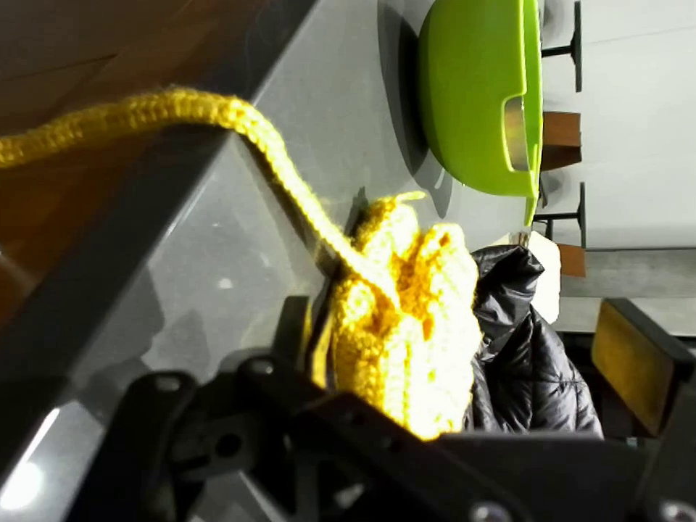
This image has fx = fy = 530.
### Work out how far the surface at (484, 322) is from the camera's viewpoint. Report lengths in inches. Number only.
20.5

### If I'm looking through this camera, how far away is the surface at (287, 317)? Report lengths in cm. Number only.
24.1

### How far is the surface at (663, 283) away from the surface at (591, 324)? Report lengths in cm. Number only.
74.5

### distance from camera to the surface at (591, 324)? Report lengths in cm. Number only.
525.3

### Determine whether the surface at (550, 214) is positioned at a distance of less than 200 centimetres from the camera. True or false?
False.

